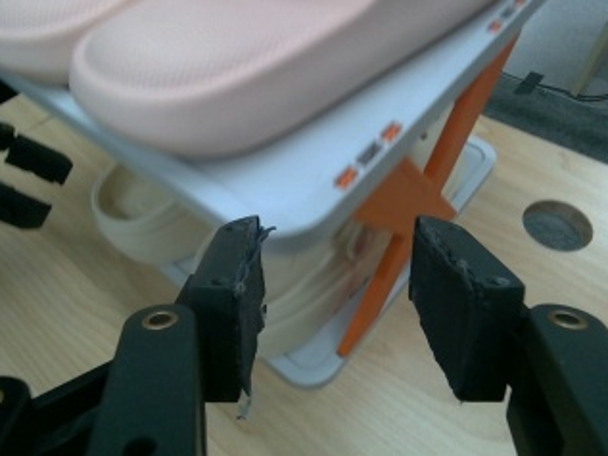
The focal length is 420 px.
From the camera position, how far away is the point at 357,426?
0.251 metres

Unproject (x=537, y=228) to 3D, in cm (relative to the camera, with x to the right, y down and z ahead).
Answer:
(18.5, 0.1, 32.8)

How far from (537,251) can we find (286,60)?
26.3cm

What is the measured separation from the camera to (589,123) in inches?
50.19

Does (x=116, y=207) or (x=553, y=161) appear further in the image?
(x=553, y=161)

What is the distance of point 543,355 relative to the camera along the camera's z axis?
62mm

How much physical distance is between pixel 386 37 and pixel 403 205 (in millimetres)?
73

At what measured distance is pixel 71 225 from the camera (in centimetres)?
36.2

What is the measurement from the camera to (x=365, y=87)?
0.544ft

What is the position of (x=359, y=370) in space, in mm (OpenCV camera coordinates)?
(36, 92, 270)

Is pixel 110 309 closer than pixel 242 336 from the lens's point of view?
No

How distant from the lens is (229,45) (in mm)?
139

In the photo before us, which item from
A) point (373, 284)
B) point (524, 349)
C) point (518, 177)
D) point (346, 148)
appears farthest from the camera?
point (518, 177)

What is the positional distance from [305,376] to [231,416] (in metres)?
0.053

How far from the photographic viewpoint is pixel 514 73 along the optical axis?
1.450 m

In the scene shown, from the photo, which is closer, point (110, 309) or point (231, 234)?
point (231, 234)

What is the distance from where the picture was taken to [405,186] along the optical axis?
0.597 ft

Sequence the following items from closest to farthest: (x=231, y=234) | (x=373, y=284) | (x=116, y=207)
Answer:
(x=231, y=234)
(x=373, y=284)
(x=116, y=207)

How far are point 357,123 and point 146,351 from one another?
0.385 feet

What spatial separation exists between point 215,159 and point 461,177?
249 mm

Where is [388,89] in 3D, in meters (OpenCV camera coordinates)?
(0.033, -0.055, 0.164)

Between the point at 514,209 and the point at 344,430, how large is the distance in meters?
0.216

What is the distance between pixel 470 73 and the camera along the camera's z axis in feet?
0.557
